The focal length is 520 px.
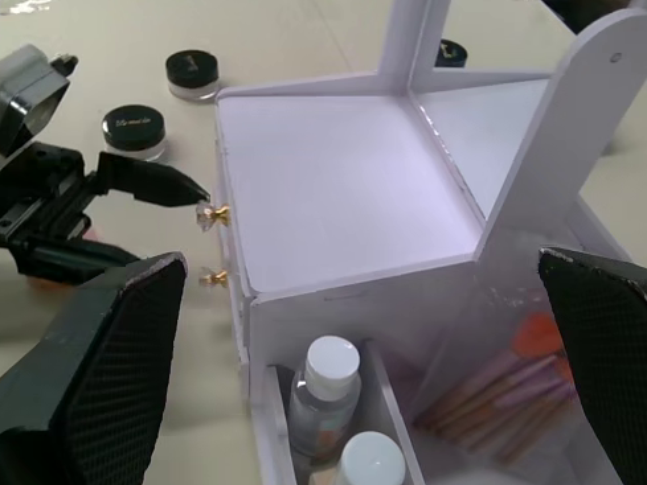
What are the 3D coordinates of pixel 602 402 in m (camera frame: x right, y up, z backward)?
(0.045, -0.026, -0.085)

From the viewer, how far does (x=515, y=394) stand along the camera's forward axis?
0.907 ft

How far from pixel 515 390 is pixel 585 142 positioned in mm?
141

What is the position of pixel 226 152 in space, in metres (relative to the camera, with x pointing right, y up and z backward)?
(-0.055, 0.051, -0.294)

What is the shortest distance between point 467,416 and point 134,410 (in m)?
0.253

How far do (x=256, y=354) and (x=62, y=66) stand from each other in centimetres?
17.8

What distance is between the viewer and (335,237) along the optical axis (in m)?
0.259

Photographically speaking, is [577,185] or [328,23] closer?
[577,185]

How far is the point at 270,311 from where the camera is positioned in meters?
0.237

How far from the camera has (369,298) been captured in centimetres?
24.7

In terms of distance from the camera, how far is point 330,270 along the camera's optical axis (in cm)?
24.6

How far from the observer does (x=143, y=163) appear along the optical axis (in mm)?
322

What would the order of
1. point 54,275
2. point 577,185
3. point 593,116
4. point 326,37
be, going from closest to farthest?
point 593,116 < point 577,185 < point 54,275 < point 326,37

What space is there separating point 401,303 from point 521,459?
0.128 meters

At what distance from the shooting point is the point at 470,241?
261mm

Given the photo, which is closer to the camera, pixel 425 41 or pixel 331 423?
pixel 331 423

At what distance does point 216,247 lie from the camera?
395 mm

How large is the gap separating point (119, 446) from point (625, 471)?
7.4 cm

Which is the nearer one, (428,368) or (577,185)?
(577,185)

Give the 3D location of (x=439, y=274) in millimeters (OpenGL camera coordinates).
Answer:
(55, -15, -247)

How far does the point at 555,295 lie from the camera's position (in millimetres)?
100

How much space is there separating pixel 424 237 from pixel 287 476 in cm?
13.1

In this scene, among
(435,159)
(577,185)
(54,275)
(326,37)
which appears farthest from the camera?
(326,37)
